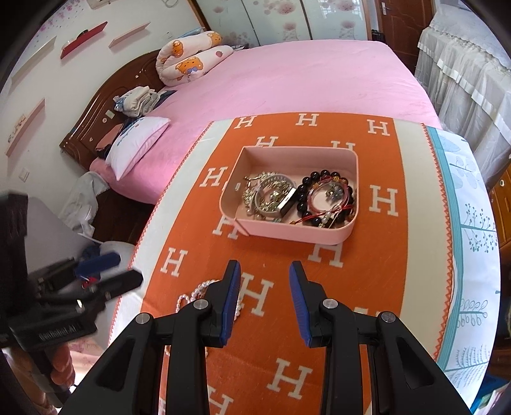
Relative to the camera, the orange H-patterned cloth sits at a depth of 20.0 cm.
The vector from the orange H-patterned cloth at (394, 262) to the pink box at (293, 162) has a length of 20.6 cm.
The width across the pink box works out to 18.7 cm.
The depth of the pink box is 29.3 cm.
